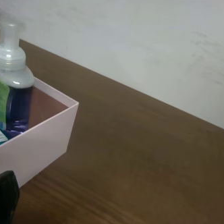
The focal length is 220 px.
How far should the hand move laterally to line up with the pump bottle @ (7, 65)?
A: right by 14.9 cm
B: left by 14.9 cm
B
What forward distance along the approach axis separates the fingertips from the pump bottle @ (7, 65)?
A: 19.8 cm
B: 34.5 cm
A
